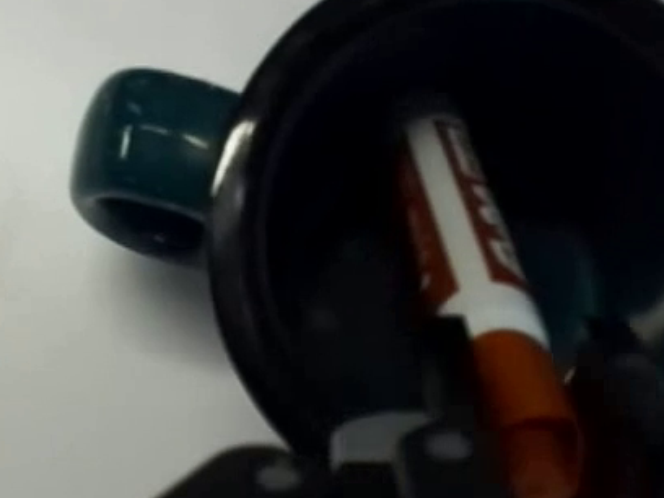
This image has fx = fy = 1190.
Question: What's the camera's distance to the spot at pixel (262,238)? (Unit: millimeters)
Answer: roughly 206 millimeters

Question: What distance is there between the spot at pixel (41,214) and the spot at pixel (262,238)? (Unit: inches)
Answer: roughly 4.2 inches

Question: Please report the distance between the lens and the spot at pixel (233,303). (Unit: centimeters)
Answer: roughly 20.3 centimeters

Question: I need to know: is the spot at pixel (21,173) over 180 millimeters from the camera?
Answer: yes

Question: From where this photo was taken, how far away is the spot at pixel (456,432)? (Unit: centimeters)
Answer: roughly 12.9 centimeters

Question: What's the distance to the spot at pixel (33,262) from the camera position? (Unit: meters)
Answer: roughly 0.291 meters

